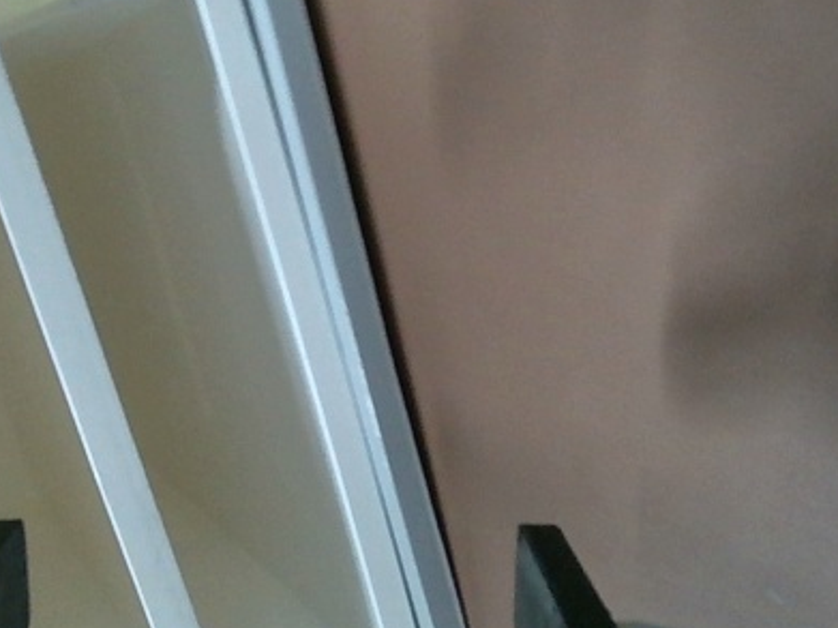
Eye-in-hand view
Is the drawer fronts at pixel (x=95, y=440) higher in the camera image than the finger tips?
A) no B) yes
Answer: B) yes
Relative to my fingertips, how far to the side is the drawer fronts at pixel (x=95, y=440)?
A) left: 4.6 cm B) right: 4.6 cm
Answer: A) left: 4.6 cm
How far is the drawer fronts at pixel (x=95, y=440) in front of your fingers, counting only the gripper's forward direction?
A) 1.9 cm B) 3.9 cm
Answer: B) 3.9 cm
